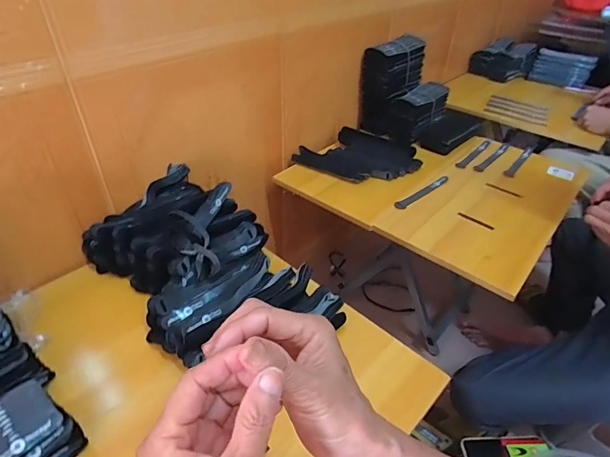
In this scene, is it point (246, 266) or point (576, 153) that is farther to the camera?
point (576, 153)

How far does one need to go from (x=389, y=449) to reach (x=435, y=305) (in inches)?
47.03

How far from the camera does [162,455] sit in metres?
0.191

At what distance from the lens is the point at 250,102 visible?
90.5cm

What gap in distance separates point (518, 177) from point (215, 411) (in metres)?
0.998

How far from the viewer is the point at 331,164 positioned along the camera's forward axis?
1.002m

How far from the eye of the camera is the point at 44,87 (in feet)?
1.874

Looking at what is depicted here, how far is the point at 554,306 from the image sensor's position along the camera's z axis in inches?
45.39

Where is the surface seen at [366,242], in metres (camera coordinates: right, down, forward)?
(0.227, 0.053, 1.444)

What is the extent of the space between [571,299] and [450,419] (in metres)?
0.487

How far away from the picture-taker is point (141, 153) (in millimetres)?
729

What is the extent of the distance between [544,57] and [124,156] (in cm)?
162.8

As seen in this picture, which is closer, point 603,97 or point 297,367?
point 297,367

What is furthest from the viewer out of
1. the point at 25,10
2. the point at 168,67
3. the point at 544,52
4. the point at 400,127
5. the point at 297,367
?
the point at 544,52

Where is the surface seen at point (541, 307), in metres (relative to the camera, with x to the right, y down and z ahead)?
(0.722, 0.240, 1.198)

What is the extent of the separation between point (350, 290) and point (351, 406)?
119.6cm

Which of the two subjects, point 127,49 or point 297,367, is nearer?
point 297,367

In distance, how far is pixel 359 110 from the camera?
1.171 meters

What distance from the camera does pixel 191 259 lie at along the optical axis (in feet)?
2.094

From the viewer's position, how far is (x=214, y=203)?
27.42 inches

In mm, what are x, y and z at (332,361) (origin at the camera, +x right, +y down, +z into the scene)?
(18, 84, 249)

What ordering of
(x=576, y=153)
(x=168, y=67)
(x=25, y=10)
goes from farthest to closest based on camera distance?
(x=576, y=153), (x=168, y=67), (x=25, y=10)

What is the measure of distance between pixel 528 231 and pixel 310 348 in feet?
2.304
